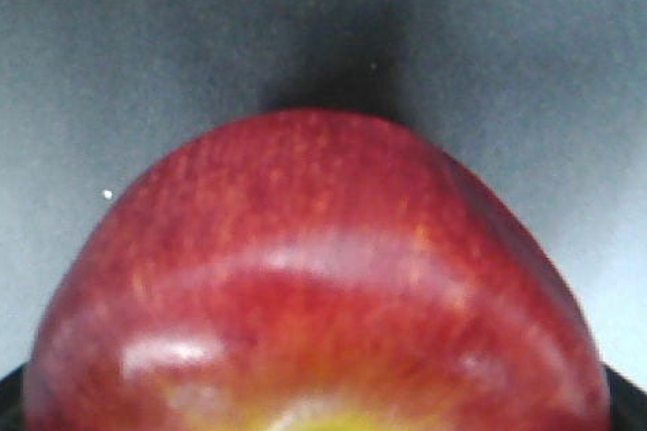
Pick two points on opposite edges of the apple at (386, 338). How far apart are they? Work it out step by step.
Real size ≈ 6.9 cm
Edge pixels: (37, 338), (591, 338)
Apparent size = 591 - 37 = 554 px
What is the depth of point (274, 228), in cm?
7.6
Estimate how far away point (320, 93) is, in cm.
14.0
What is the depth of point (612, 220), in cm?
14.9
